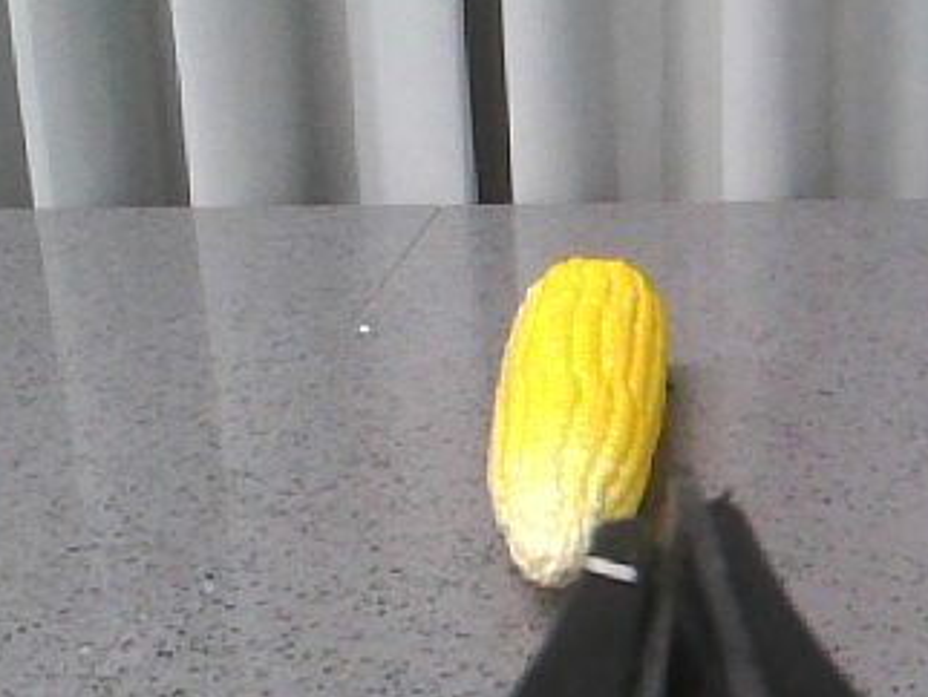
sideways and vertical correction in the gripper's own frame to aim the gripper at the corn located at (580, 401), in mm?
left by 24, then down by 106
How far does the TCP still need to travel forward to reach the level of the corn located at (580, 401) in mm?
243
